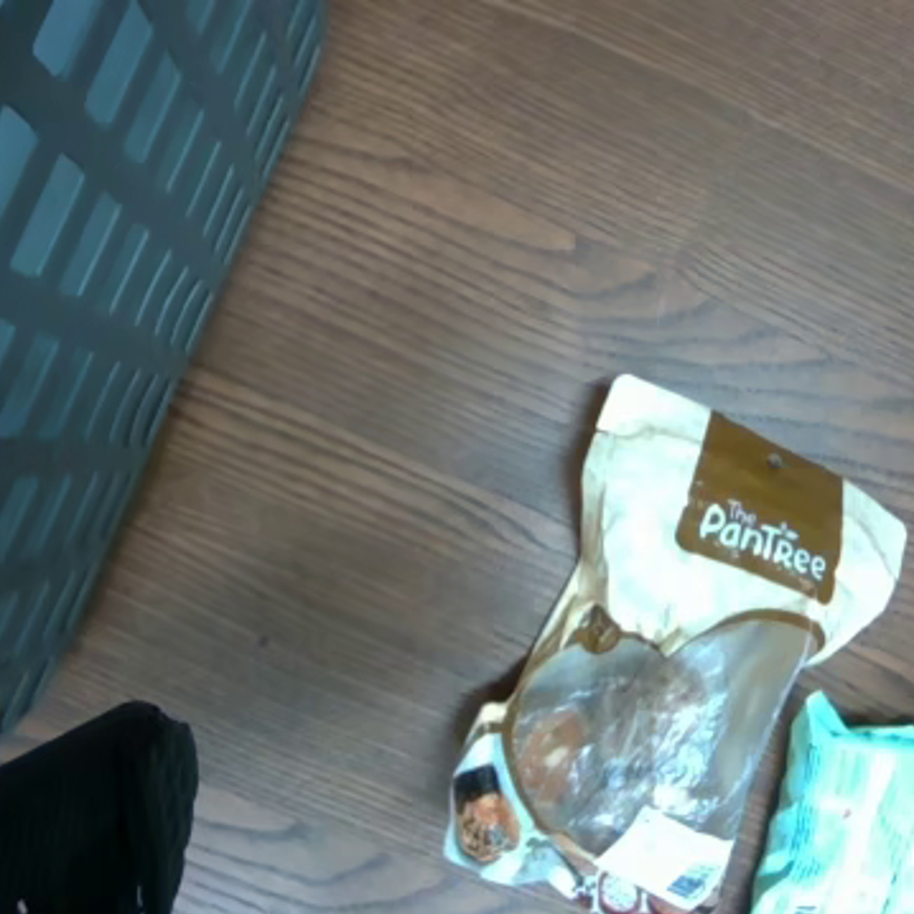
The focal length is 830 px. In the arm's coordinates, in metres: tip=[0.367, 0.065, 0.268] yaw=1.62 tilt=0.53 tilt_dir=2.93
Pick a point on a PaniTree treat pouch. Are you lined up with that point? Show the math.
PaniTree treat pouch: pixel (742, 551)
Spot straight below the gripper: (483, 569)
Offset right in the picture ≈ 0.101 m
Offset up in the picture ≈ 0.011 m
Picture right, in the arm's axes = (cos(yaw), sin(yaw)) = (cos(1.62), sin(1.62)) = (-0.049, 0.999)
Picture up, in the arm's axes = (-sin(yaw), cos(yaw)) = (-0.999, -0.049)
Move = offset right × picture right + offset up × picture up = 0.101 × (-0.049, 0.999) + 0.011 × (-0.999, -0.049) = (-0.016, 0.100) m
Target = tip + move = (0.367, 0.065) + (-0.016, 0.100) = (0.351, 0.165) m
Length of the move = √((-0.016)² + 0.100²) = 0.101 m
Lined up (within 0.02 m)? 0.101 ≥ 0.02, so no
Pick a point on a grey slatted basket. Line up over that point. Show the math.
Grey slatted basket: pixel (24, 143)
Spot straight below the gripper: (483, 569)
Offset right in the picture ≈ -0.101 m
Offset up in the picture ≈ 0.100 m
Picture right, in the arm's axes = (cos(yaw), sin(yaw)) = (cos(1.62), sin(1.62)) = (-0.049, 0.999)
Picture up, in the arm's axes = (-sin(yaw), cos(yaw)) = (-0.999, -0.049)
Move = offset right × picture right + offset up × picture up = -0.101 × (-0.049, 0.999) + 0.100 × (-0.999, -0.049) = (-0.095, -0.106) m
Target = tip + move = (0.367, 0.065) + (-0.095, -0.106) = (0.272, -0.041) m
Length of the move = √((-0.095)² + (-0.106)²) = 0.142 m
Lined up before the move (within 0.02 m)? 0.142 ≥ 0.02, so no
